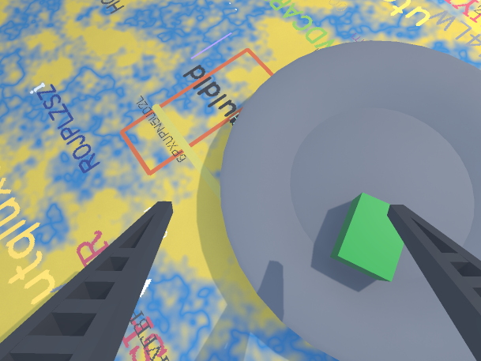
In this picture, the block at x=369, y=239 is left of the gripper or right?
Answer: Right.
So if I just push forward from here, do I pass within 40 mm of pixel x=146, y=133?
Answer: Nope.
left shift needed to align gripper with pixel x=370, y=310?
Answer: Nope.
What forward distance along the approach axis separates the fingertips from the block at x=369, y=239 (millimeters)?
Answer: 24 mm.
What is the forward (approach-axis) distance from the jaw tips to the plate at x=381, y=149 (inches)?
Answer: 3.1 in.
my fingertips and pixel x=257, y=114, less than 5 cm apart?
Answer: Nope.
